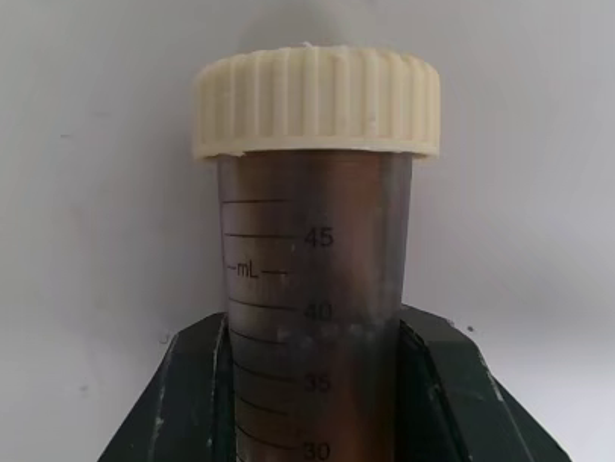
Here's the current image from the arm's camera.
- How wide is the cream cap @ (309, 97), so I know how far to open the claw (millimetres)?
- 12 mm
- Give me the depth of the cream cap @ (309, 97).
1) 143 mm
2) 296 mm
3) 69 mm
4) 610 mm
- 3
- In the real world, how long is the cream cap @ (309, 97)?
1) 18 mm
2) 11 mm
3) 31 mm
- 3
